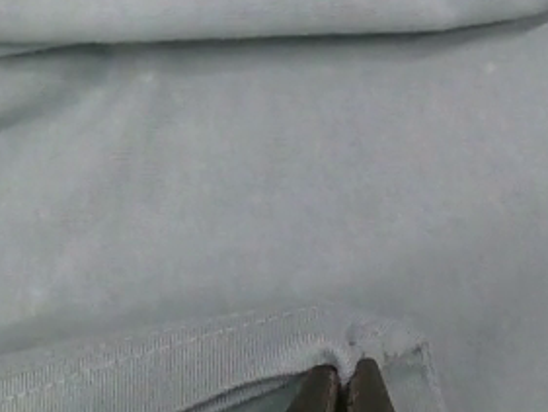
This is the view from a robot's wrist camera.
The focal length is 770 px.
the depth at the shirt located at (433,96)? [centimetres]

roughly 19.8 cm

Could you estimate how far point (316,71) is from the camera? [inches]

roughly 7.8 in

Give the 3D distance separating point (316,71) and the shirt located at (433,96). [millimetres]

roughly 31 mm

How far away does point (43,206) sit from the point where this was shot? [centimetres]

roughly 19.0 cm

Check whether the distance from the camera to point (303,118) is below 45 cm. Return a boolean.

true

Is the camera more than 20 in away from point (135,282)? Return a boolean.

false

